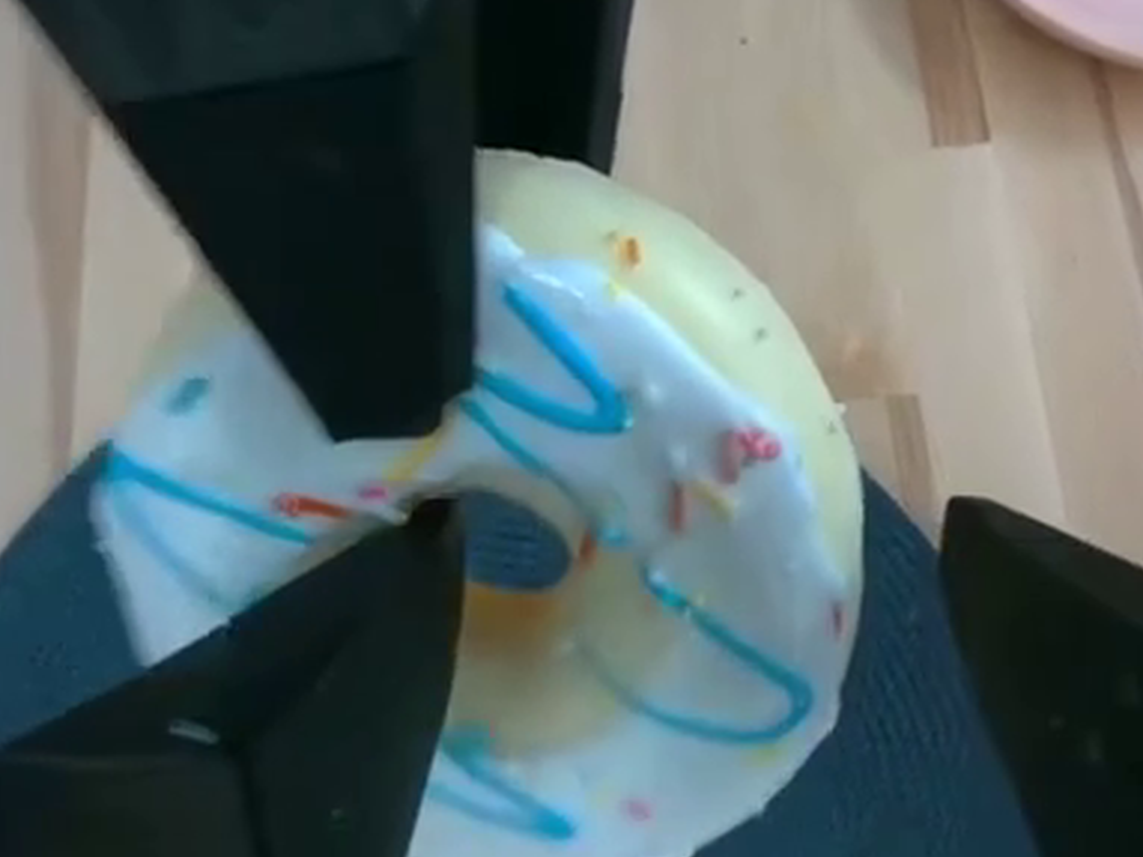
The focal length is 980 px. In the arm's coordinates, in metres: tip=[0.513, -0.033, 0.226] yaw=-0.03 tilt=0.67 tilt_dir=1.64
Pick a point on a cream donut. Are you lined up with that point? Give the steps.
Cream donut: pixel (649, 676)
Going straight down, the gripper lands at: (726, 551)
Error right in the picture ≈ -0.008 m
Error up in the picture ≈ -0.014 m
Picture right, in the arm's axes = (cos(yaw), sin(yaw)) = (cos(-0.03), sin(-0.03)) = (1.000, -0.030)
Picture up, in the arm's axes = (-sin(yaw), cos(yaw)) = (0.030, 1.000)
Move = error right × picture right + error up × picture up = -0.008 × (1.000, -0.030) + (-0.014) × (0.030, 1.000) = (-0.008, -0.014) m
New position = tip + move = (0.513, -0.033) + (-0.008, -0.014) = (0.505, -0.047) m
Length of the move = √((-0.008)² + (-0.014)²) = 0.016 m
Lined up (within 0.02 m)? 0.016 < 0.02, so yes
